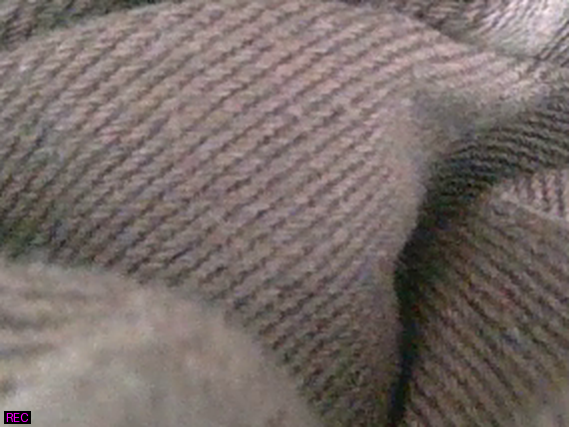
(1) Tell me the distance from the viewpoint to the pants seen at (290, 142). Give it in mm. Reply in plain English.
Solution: I'd say 70 mm.
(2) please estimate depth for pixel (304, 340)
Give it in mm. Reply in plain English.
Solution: That's 74 mm.
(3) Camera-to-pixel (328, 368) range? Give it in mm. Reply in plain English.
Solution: It's roughly 76 mm from the lens.
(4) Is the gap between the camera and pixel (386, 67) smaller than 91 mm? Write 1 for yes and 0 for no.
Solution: 1
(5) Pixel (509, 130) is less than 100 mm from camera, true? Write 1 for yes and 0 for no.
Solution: 1
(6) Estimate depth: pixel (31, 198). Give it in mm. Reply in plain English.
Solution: Looks like 69 mm.
